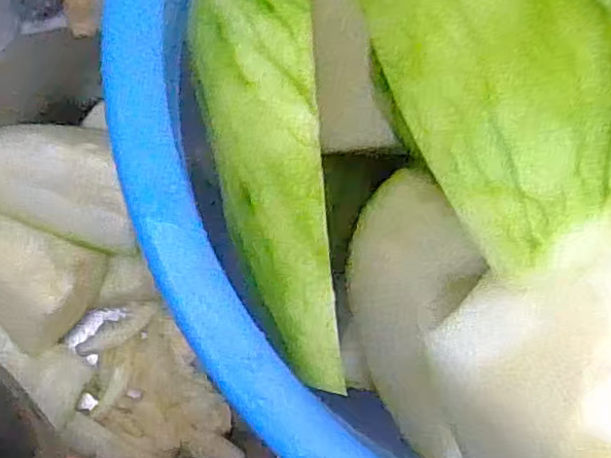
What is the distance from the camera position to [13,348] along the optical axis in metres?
0.578

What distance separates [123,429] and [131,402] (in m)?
0.029

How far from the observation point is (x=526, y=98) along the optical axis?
23.4 centimetres

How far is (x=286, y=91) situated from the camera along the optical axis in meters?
0.267

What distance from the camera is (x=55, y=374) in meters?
0.584

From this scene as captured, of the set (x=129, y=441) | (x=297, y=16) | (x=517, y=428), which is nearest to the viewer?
(x=517, y=428)

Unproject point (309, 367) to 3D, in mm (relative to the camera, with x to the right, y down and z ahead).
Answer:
(0, 61, 273)

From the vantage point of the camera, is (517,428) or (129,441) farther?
(129,441)

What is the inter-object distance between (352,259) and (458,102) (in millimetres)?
146

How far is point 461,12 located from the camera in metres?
0.245

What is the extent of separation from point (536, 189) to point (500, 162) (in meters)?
0.014

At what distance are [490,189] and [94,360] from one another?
0.517 meters

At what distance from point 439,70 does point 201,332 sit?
0.432 feet

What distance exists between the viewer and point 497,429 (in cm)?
23.0

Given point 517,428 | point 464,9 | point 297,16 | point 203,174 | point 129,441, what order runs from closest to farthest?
point 517,428
point 464,9
point 297,16
point 203,174
point 129,441

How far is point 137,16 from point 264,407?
0.179m

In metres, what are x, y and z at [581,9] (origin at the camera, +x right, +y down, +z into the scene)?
(0.088, -0.072, 0.246)

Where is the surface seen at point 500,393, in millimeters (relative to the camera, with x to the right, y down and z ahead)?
(63, 57, 228)

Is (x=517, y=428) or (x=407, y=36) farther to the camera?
(x=407, y=36)

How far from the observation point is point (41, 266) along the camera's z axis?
58.1 cm

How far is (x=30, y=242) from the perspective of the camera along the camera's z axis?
0.580 metres

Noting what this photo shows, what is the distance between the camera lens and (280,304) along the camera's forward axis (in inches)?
10.86
